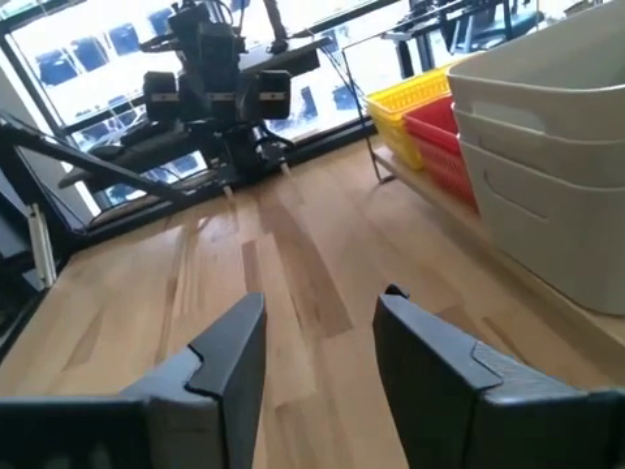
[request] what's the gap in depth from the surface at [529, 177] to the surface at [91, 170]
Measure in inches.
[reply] 17.6 inches
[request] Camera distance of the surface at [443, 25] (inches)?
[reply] 98.6 inches
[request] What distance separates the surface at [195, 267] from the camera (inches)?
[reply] 21.0 inches
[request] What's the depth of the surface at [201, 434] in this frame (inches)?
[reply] 1.9 inches
